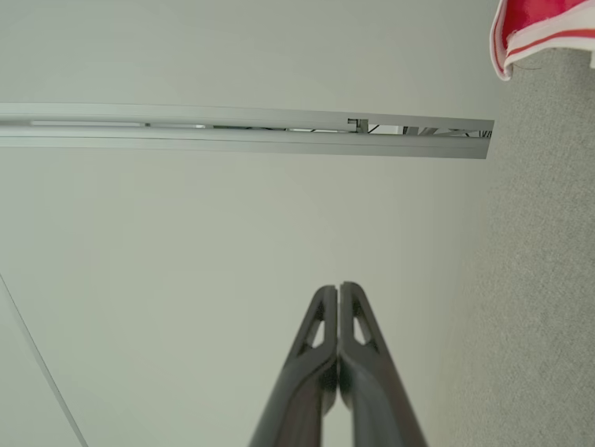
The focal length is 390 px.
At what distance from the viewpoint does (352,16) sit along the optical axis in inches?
22.21

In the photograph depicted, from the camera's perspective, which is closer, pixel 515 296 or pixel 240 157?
pixel 515 296

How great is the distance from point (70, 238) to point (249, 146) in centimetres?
39.8

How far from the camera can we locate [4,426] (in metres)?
1.054

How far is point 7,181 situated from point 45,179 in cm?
7.1

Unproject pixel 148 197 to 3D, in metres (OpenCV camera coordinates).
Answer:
(-0.265, -0.046, 0.722)

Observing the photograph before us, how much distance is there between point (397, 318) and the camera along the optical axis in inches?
31.56

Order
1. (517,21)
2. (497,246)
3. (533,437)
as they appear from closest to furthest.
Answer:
(517,21)
(533,437)
(497,246)

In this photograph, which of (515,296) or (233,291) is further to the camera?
(233,291)

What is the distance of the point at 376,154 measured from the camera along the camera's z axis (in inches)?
25.67

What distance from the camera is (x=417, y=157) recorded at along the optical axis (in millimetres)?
648

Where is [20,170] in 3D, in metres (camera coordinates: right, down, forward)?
(-0.483, -0.093, 0.714)

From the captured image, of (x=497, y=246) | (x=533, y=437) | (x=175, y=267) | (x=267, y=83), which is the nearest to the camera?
(x=533, y=437)

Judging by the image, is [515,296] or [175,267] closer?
[515,296]

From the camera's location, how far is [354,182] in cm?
67.8

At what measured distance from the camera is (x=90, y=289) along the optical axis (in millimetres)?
823

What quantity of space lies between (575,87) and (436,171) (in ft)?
1.463

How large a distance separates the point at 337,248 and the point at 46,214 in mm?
541

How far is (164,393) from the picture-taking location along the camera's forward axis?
0.951 m

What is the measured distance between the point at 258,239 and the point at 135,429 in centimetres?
66.4

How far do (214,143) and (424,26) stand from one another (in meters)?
0.378

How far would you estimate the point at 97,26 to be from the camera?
23.81 inches

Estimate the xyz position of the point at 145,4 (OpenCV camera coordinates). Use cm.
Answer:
(-22.2, -32.2, 58.7)
